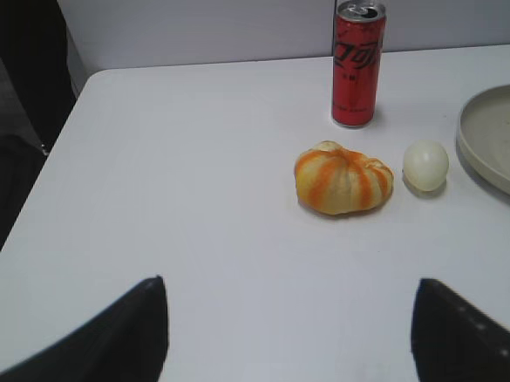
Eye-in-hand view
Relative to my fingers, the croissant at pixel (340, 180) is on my right.
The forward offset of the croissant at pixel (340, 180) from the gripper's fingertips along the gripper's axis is 28.5 cm.
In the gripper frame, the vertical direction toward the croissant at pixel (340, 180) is down.
